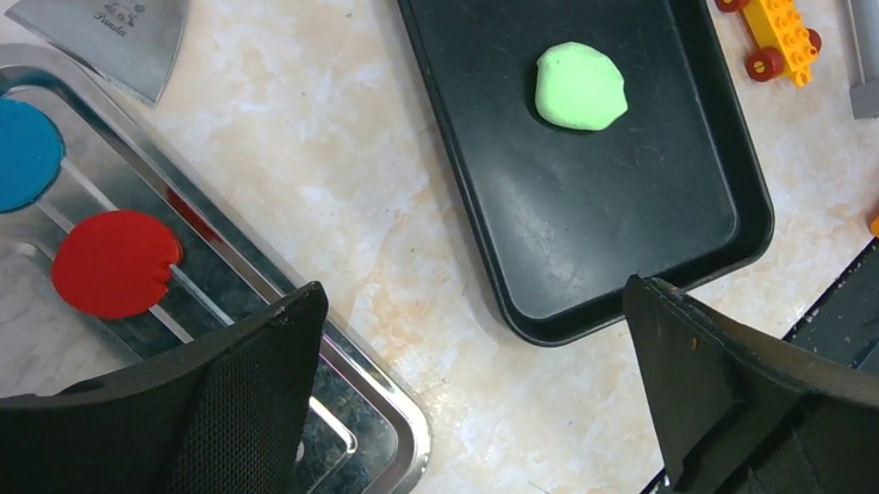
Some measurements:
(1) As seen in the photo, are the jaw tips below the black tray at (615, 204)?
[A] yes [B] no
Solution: A
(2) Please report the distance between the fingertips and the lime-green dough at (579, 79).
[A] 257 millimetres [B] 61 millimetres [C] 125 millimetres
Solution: A
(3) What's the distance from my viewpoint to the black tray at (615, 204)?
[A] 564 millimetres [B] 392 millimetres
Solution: B
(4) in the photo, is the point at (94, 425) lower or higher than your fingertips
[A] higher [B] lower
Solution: B
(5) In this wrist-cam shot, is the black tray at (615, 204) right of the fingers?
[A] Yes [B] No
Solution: A
